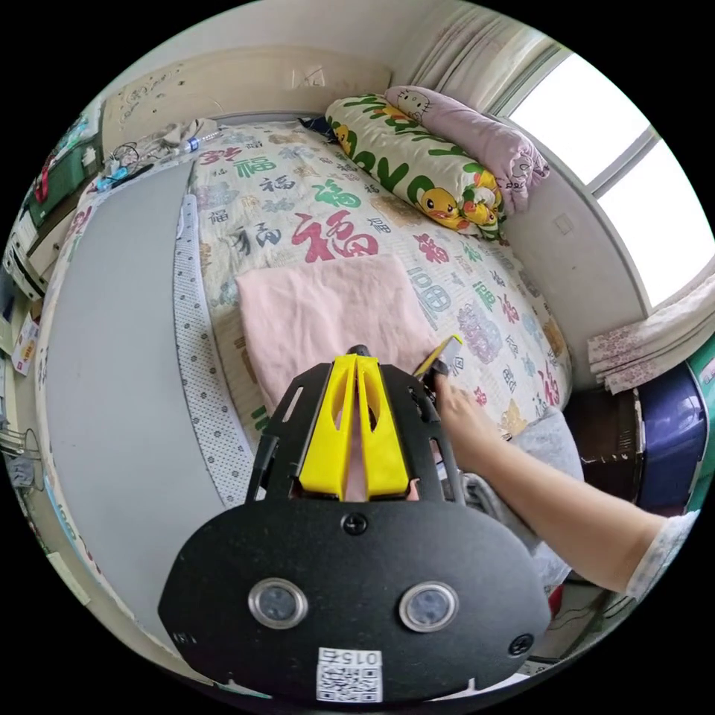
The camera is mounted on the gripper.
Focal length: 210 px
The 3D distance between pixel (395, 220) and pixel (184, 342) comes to 72 centimetres.
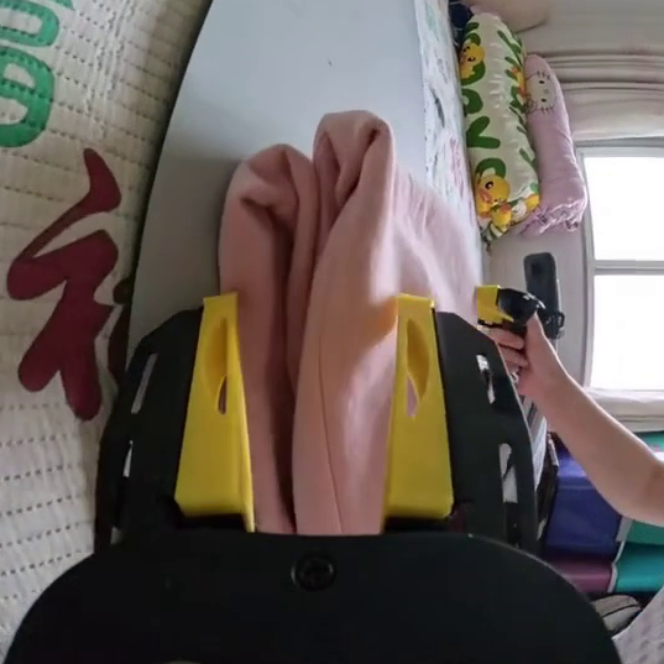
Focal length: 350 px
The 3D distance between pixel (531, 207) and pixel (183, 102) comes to 166 centimetres.
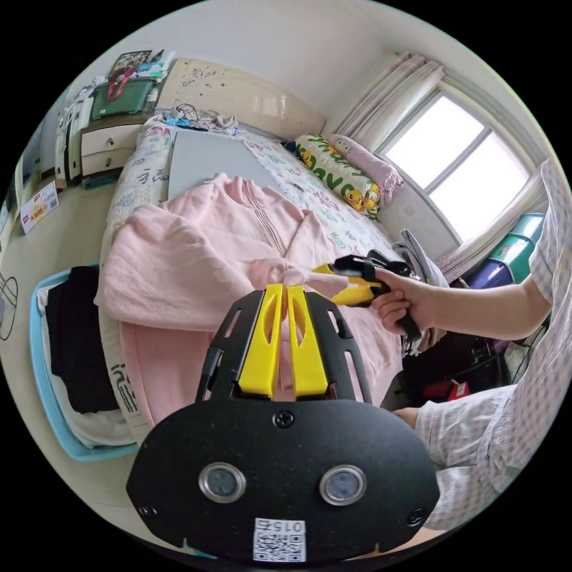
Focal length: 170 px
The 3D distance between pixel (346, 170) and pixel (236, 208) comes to 131 centimetres.
